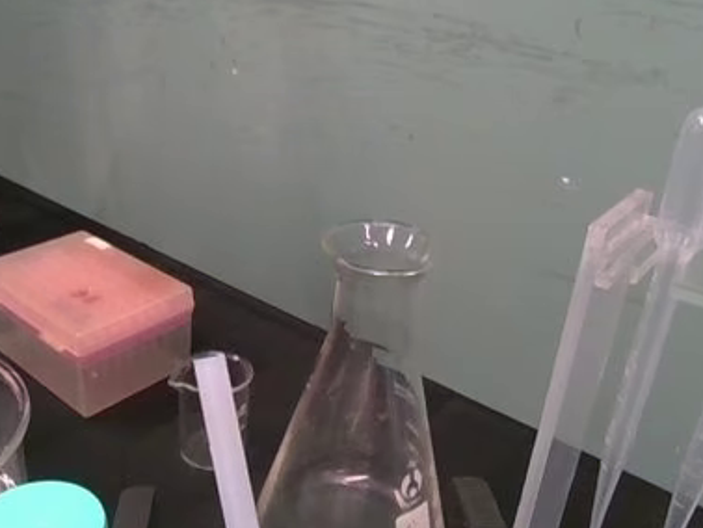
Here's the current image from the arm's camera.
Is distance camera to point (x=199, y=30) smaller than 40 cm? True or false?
false
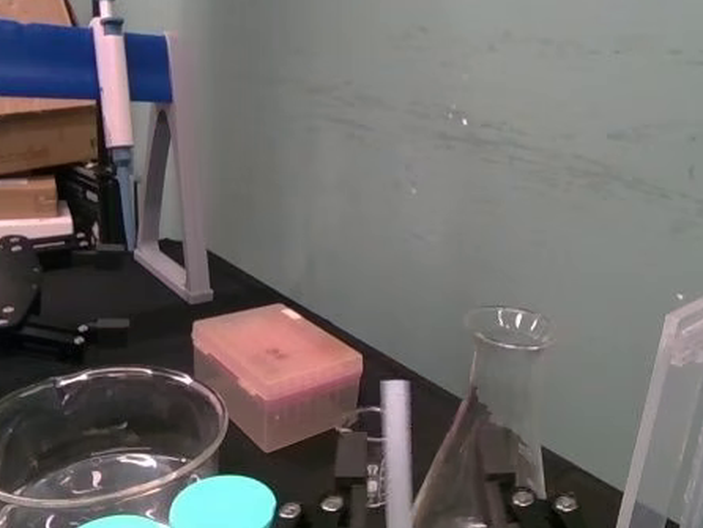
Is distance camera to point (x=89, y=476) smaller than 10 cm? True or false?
false
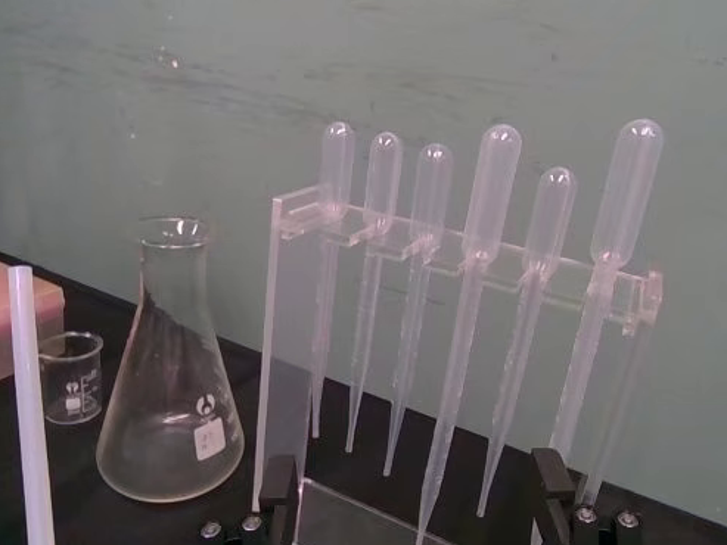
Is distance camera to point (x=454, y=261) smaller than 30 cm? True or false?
true
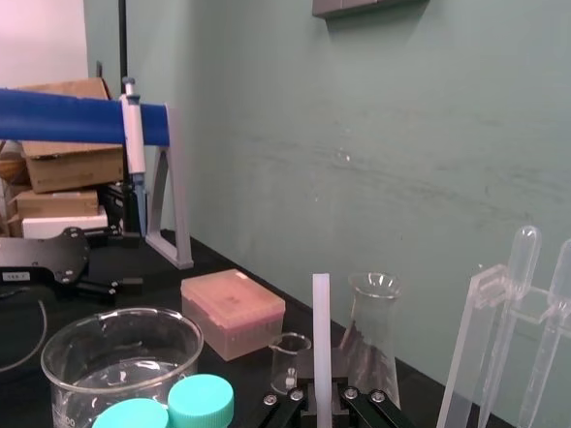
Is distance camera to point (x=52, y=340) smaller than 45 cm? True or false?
true
